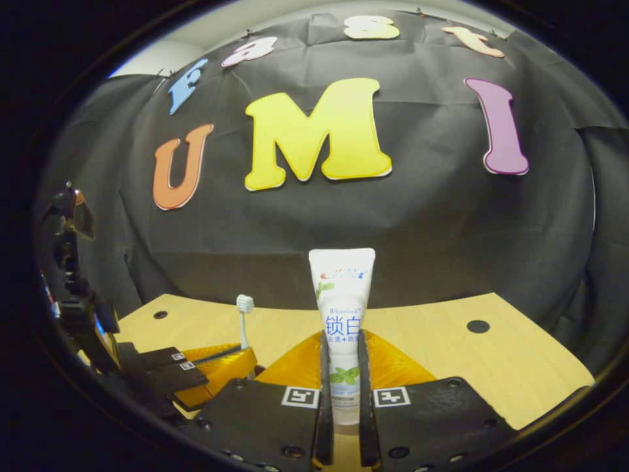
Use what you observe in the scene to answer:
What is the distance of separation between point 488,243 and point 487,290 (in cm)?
16.1

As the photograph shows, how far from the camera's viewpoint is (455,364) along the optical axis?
231mm

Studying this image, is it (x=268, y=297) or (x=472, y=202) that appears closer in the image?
(x=472, y=202)

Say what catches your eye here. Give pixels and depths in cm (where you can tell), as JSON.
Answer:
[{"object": "bare wooden desktop", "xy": [502, 367]}, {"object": "brush", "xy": [245, 304]}, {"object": "toothpaste", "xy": [343, 322], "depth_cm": 12.0}]

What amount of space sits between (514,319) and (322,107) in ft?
2.409

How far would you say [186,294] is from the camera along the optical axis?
64.0 cm

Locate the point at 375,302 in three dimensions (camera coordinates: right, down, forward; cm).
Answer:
(15.0, 19.0, 48.6)

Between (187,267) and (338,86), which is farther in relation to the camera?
(187,267)

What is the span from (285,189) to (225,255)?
269 mm

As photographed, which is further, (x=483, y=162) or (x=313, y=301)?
(x=313, y=301)

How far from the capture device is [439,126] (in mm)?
342

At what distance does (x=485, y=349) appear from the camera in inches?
9.19

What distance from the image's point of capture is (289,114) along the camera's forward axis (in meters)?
0.451

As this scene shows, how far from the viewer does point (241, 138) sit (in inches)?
19.91

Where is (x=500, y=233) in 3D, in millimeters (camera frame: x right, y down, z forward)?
(433, -13, 350)

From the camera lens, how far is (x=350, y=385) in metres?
0.083

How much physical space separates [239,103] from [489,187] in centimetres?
72.9

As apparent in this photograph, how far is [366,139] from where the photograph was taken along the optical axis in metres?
0.406
